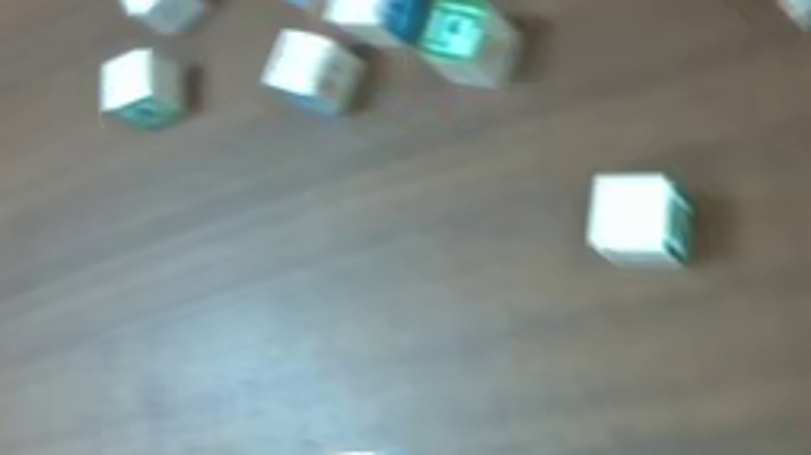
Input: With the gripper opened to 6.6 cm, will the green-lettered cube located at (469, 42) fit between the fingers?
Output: Yes.
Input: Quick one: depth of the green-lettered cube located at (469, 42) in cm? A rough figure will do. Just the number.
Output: 47
